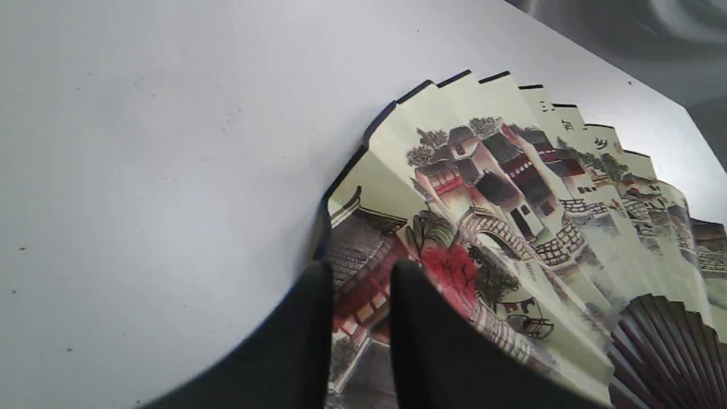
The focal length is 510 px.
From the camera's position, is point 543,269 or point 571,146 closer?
point 543,269

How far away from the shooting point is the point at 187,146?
0.214 m

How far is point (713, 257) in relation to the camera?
50.0 centimetres

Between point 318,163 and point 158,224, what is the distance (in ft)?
0.291

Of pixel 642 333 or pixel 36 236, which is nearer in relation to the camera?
pixel 36 236

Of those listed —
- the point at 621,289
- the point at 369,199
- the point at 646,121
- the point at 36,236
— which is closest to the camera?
the point at 36,236

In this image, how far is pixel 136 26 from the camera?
234mm

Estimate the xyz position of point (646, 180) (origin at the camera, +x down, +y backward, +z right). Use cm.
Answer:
(0.5, -49.1, 27.5)

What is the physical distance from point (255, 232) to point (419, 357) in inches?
5.52

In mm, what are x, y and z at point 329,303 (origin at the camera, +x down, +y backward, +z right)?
(25, -98, -5)

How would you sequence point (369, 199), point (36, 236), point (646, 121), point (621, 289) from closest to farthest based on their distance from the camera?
point (36, 236) < point (369, 199) < point (621, 289) < point (646, 121)

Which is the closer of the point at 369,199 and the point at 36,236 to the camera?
the point at 36,236

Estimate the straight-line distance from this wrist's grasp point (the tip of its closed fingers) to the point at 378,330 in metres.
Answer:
0.102

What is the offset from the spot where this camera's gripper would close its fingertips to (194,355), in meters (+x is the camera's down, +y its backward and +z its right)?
(0.030, -0.048, -0.056)

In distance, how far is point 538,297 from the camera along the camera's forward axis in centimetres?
28.9

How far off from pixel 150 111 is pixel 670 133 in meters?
0.690

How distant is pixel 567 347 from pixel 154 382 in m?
0.221

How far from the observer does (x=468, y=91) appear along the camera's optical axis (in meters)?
0.388

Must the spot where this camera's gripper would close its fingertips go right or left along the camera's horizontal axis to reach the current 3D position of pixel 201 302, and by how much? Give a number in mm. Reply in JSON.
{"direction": "left", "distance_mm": 57}

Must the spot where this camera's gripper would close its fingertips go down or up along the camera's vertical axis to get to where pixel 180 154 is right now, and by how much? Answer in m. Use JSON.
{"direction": "up", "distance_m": 0.038}

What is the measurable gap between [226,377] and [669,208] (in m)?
0.515

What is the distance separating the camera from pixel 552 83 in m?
0.522

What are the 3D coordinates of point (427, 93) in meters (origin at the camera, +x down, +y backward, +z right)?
(-0.055, -0.346, 0.048)

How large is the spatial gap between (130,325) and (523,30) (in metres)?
0.518

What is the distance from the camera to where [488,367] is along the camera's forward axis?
71 mm

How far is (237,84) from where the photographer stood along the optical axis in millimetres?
252

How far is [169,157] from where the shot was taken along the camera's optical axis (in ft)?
0.676
